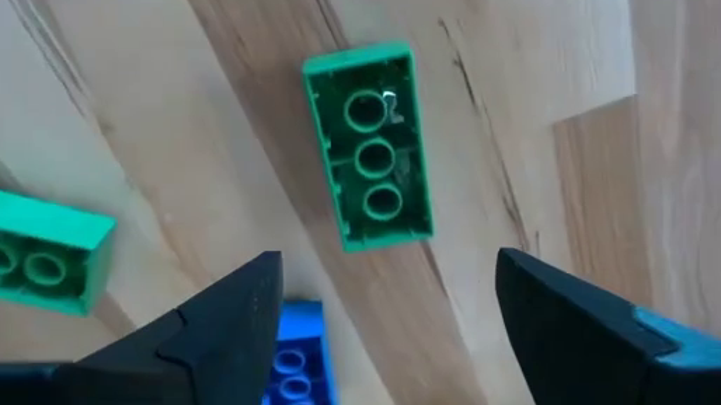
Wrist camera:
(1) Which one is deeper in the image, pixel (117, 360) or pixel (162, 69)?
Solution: Comparing pixel (162, 69) with pixel (117, 360), the object at greater depth is pixel (162, 69).
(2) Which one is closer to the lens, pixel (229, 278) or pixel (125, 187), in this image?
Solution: Of pixel (125, 187) and pixel (229, 278), the one nearer the lens is pixel (229, 278).
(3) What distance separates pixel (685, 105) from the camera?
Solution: In camera coordinates, pixel (685, 105) has a depth of 169 millimetres.
